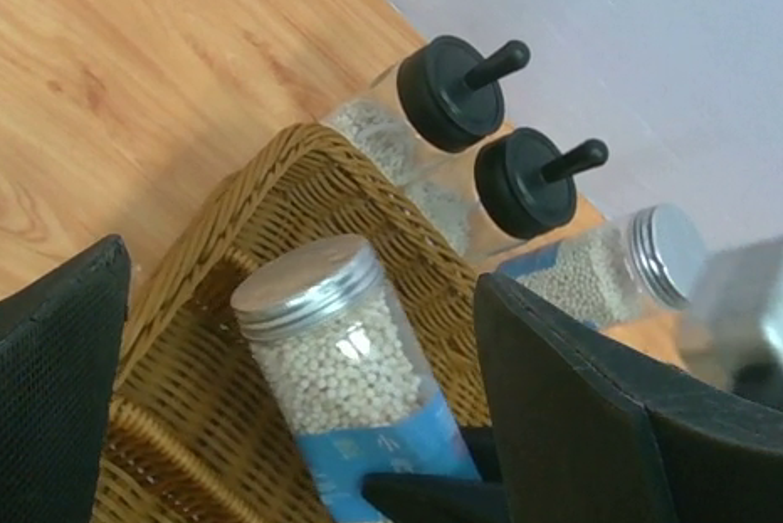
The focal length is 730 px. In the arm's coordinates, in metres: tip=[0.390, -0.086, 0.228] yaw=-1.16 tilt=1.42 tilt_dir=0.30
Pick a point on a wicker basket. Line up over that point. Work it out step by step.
Wicker basket: pixel (212, 520)
Where the gripper would land: (4, 436)
Gap right in the image ≈ 0.081 m
Gap up in the image ≈ -0.030 m
Image right, in the arm's axes = (cos(yaw), sin(yaw)) = (cos(-1.16), sin(-1.16)) = (0.399, -0.917)
Image up, in the arm's axes = (-sin(yaw), cos(yaw)) = (0.917, 0.399)
Move = gap right × image right + gap up × image up = 0.081 × (0.399, -0.917) + (-0.030) × (0.917, 0.399) = (0.005, -0.086) m
Goal = tip + move = (0.390, -0.086) + (0.005, -0.086) = (0.395, -0.172) m
Length of the move = √(0.005² + (-0.086)²) = 0.086 m
Lined up before moving (within 0.02 m)? 0.086 ≥ 0.02, so no
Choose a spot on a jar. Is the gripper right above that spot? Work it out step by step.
Jar: pixel (336, 352)
Where the gripper would land: (4, 436)
Gap right in the image ≈ 0.072 m
Gap up in the image ≈ 0.019 m
Image right, in the arm's axes = (cos(yaw), sin(yaw)) = (cos(-1.16), sin(-1.16)) = (0.399, -0.917)
Image up, in the arm's axes = (-sin(yaw), cos(yaw)) = (0.917, 0.399)
Move = gap right × image right + gap up × image up = 0.072 × (0.399, -0.917) + 0.019 × (0.917, 0.399) = (0.046, -0.058) m
Goal = tip + move = (0.390, -0.086) + (0.046, -0.058) = (0.436, -0.144) m
Length of the move = √(0.046² + (-0.058)²) = 0.074 m
Lined up (within 0.02 m)? 0.074 ≥ 0.02, so no
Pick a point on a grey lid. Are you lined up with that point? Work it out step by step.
Grey lid: pixel (667, 243)
Where the gripper would land: (4, 436)
Gap right in the image ≈ 0.278 m
Gap up in the image ≈ 0.111 m
Image right, in the arm's axes = (cos(yaw), sin(yaw)) = (cos(-1.16), sin(-1.16)) = (0.399, -0.917)
Image up, in the arm's axes = (-sin(yaw), cos(yaw)) = (0.917, 0.399)
Move = gap right × image right + gap up × image up = 0.278 × (0.399, -0.917) + 0.111 × (0.917, 0.399) = (0.213, -0.211) m
Goal = tip + move = (0.390, -0.086) + (0.213, -0.211) = (0.603, -0.297) m
Length of the move = √(0.213² + (-0.211)²) = 0.300 m
Lined up (within 0.02 m)? 0.300 ≥ 0.02, so no
